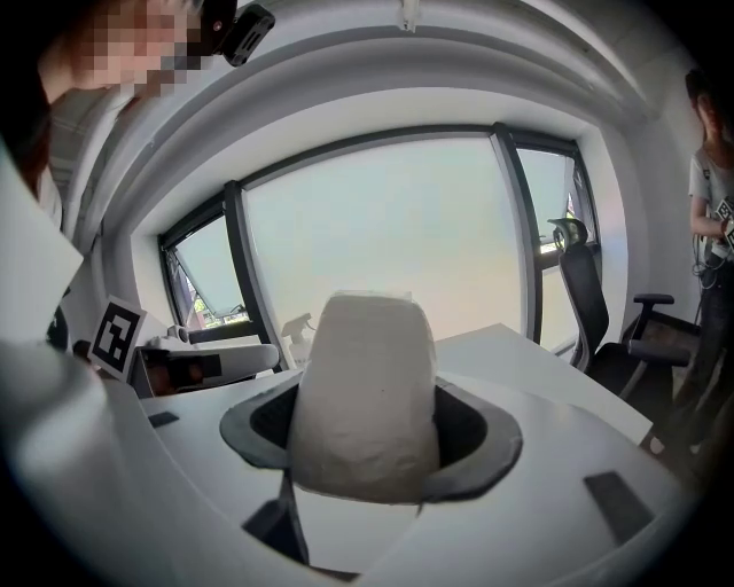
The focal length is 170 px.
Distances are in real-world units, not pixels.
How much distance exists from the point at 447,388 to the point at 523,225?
1.178 metres

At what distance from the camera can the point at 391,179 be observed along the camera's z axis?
835 millimetres

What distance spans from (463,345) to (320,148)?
1.122 m

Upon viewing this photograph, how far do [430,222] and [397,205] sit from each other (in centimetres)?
20.0

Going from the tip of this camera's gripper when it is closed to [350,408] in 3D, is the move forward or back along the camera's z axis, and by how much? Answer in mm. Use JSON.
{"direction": "back", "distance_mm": 39}

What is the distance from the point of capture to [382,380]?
0.073m

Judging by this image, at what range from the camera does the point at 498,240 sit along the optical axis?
0.864 metres

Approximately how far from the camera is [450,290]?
0.929 m

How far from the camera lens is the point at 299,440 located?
0.063 meters

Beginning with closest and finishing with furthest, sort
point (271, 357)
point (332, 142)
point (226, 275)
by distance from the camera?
point (271, 357), point (332, 142), point (226, 275)

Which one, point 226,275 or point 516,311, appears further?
point 226,275

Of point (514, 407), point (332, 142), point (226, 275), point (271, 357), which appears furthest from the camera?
point (226, 275)

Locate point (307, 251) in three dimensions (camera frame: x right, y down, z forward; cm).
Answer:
(-33.9, -21.3, 91.8)

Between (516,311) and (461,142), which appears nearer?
(461,142)

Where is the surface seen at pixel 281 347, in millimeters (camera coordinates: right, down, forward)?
(-548, 363, 990)

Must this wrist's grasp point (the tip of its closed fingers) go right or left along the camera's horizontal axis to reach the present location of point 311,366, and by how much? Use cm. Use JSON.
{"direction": "left", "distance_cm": 2.2}

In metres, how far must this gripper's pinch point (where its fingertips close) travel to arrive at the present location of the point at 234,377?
0.114

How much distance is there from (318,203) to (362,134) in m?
0.442

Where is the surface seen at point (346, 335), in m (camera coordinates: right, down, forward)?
(-0.012, 0.024, 0.088)

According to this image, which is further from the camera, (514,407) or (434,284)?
(434,284)

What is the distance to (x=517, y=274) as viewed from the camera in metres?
0.892

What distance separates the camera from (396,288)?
93.6 centimetres

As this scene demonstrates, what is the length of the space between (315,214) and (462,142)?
969 mm

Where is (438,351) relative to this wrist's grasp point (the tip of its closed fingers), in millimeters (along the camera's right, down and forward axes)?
(240, 153, 436)

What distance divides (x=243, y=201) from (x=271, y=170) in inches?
9.89

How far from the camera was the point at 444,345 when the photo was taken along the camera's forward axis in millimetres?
564

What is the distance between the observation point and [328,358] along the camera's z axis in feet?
0.268
